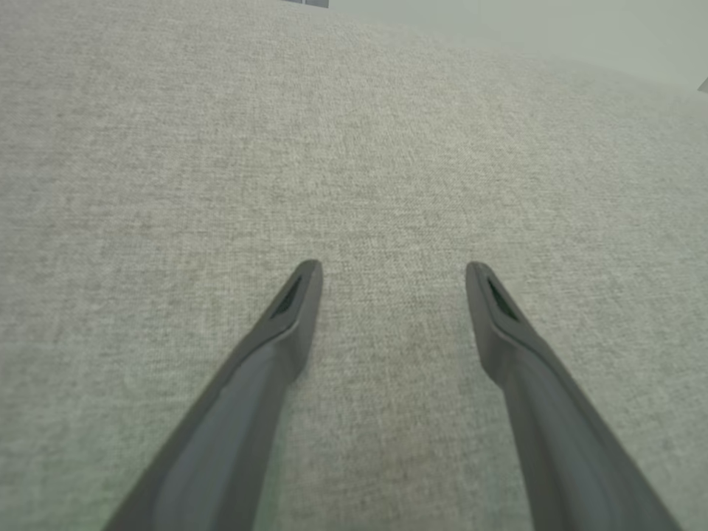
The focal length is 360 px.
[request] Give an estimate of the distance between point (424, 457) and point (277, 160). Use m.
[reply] 0.107m or so.
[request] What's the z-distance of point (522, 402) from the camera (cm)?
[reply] Estimated at 6.6cm.
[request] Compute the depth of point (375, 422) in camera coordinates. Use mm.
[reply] Somewhere near 87mm.
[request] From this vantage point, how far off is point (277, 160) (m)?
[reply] Maybe 0.133m.
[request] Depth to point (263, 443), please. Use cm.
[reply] The depth is 7.0cm.
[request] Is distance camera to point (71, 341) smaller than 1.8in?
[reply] no
